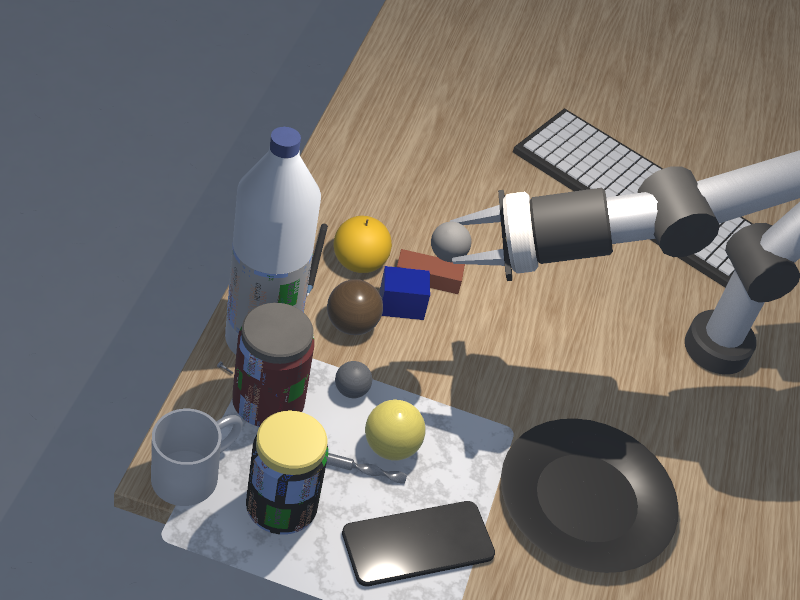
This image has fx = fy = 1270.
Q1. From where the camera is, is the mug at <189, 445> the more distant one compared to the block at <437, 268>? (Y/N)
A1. N

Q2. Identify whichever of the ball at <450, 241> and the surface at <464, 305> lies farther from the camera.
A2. the surface at <464, 305>

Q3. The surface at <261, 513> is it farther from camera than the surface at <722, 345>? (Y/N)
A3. N

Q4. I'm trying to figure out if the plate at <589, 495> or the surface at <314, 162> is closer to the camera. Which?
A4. the plate at <589, 495>

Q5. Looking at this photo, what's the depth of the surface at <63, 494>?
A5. ~2.26 m

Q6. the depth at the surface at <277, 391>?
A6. ~1.36 m

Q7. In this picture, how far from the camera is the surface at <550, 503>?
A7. ~1.40 m

